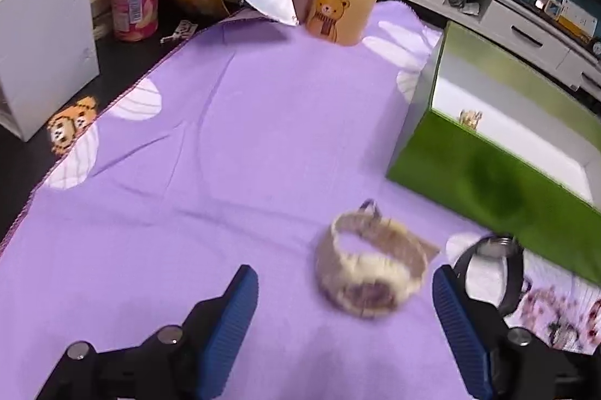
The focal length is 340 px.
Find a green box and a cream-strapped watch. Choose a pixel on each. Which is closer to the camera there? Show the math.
Green box: pixel (542, 173), depth ≈ 20.1 cm
Cream-strapped watch: pixel (366, 284), depth ≈ 16.2 cm
Depths: 16.2 < 20.1
Closer to the camera: cream-strapped watch
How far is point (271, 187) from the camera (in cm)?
21.9
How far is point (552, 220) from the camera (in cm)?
22.4
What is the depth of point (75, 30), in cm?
17.7
